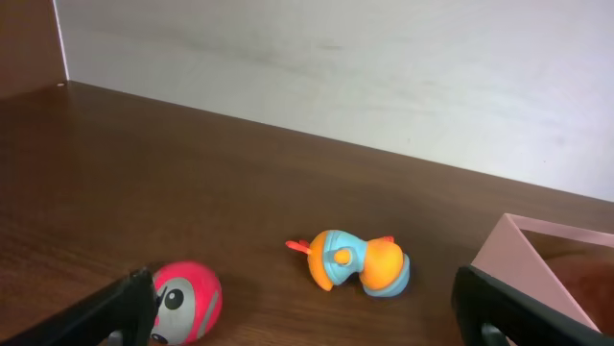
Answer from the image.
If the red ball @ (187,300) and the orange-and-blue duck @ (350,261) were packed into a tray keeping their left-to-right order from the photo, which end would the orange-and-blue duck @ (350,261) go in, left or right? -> right
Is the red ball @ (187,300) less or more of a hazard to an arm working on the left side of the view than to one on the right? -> more
